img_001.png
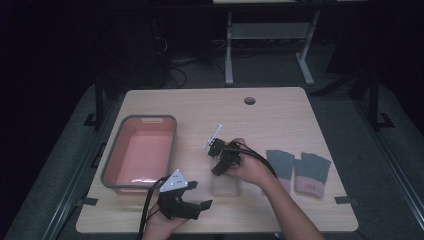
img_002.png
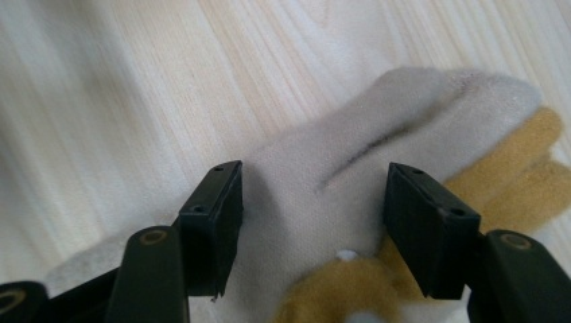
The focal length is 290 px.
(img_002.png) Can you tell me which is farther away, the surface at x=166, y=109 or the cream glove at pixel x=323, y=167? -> surface at x=166, y=109
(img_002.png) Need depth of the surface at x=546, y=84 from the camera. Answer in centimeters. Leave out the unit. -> 14.0
